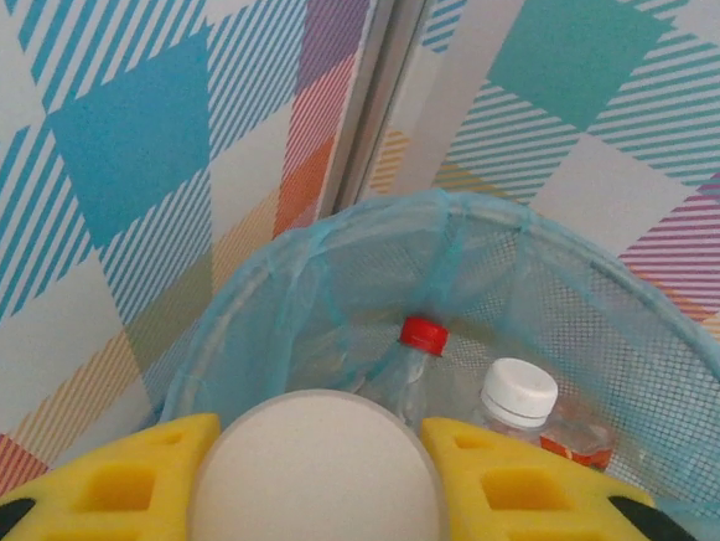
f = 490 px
Operator: A robot computes the horizontal offset from the white-capped bottle at 517,397 to the pale bottle at 317,489 in image pixels, with x increasing rightward. Is that offset negative or positive?
Robot: negative
Operator: Suppose the white-capped bottle at 517,397 and the pale bottle at 317,489 swapped positions. From the camera's view, which side of the white-capped bottle at 517,397 would the pale bottle at 317,489 sit on, left or right?
Robot: right
Operator: If the pale bottle at 317,489 were perfectly sharp in this shot, would any blur on the white-capped bottle at 517,397 come from it being behind the focus or in front of the focus?
Robot: behind the focus
